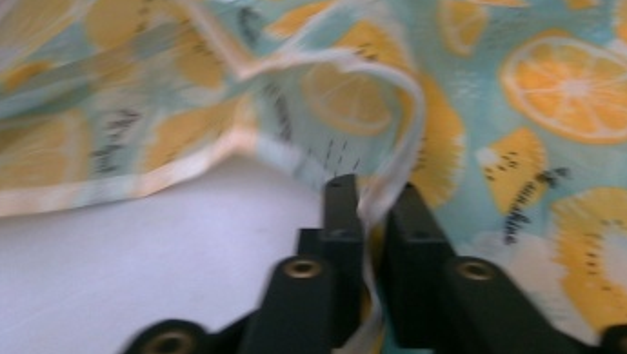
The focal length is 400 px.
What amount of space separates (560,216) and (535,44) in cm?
7.2

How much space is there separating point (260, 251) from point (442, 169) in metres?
0.05

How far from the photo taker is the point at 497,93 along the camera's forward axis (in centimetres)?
12.3

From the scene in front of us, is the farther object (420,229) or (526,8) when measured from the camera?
(526,8)

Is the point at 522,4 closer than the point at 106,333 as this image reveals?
No

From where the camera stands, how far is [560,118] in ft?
0.36

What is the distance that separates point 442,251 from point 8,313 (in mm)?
117

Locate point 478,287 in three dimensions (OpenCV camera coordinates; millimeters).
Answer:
(27, 18, 62)

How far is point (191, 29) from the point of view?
157mm

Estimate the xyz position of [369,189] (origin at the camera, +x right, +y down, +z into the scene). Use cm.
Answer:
(1.4, 0.3, 9.4)

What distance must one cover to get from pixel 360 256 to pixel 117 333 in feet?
0.19

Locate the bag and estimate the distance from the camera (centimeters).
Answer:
(578,95), 11.4 centimeters

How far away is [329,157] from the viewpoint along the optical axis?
111 millimetres

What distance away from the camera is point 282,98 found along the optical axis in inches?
4.96

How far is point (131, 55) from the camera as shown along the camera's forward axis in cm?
15.7

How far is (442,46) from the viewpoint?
13.6 cm

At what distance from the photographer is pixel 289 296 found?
0.06 metres

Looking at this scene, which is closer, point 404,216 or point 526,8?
point 404,216
